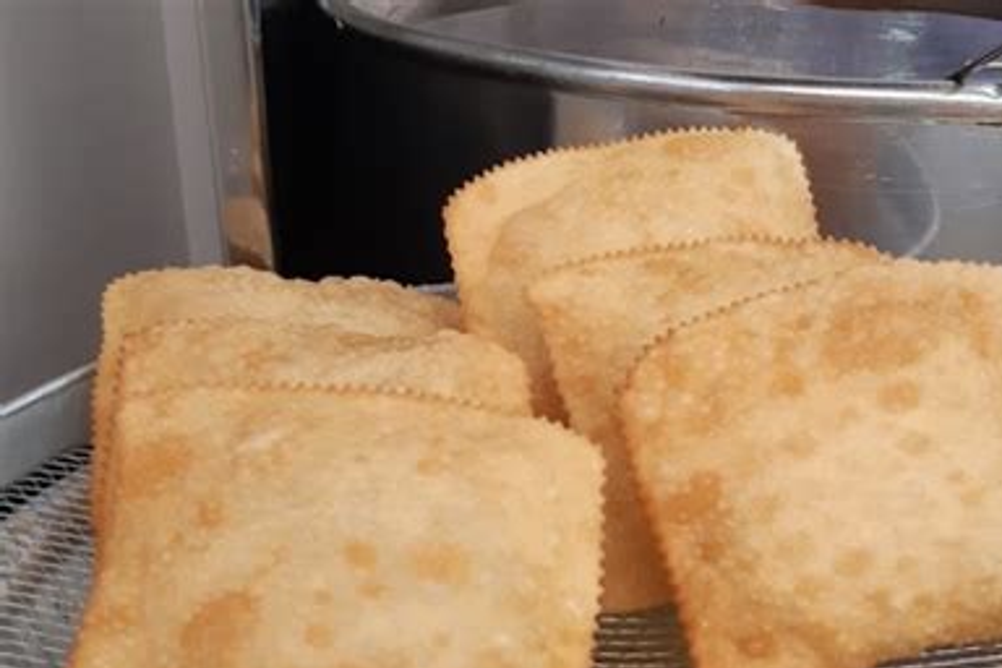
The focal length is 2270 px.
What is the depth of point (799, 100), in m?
0.775
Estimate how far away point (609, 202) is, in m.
0.694
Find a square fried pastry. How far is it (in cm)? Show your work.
Pixel: (337, 609)
Endpoints: (82, 624), (598, 593)
Apparent size = sqrt((598 - 82)**2 + (624 - 593)**2) = 517 px
Real size ~ 13.0 cm
Distance from the camera = focal length * real size / apparent size = 2270 * 13.0 / 517 = 57.1 cm
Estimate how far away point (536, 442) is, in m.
0.594
